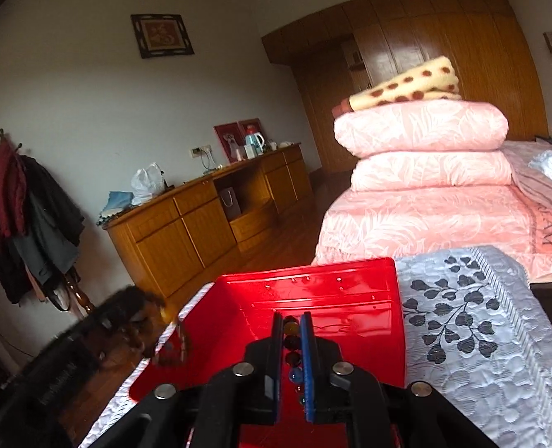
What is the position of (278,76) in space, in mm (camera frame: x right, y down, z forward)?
(12, -2324, 3509)

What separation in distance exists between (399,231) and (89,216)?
6.258 ft

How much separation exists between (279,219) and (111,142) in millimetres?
1725

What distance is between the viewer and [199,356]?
0.917ft

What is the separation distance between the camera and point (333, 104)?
3595 millimetres

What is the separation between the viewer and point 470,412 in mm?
116

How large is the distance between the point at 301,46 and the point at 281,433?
3.979m

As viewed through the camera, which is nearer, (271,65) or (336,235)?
(336,235)

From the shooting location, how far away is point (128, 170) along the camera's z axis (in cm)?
177.8

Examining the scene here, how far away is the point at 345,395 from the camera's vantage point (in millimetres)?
62

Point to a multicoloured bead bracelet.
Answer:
(292,351)

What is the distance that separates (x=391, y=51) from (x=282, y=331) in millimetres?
3509

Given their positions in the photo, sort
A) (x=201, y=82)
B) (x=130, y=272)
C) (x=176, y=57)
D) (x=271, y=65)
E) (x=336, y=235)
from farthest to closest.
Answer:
1. (x=271, y=65)
2. (x=201, y=82)
3. (x=176, y=57)
4. (x=130, y=272)
5. (x=336, y=235)

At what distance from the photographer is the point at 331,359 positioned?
0.264 feet

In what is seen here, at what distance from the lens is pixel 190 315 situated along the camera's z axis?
29.0cm

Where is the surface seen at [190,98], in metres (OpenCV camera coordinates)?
(-0.881, -1.304, 2.282)

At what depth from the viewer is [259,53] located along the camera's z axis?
318.0 centimetres

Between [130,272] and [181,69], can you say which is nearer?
[130,272]

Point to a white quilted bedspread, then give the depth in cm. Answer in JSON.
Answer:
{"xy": [497, 345], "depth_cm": 15.7}
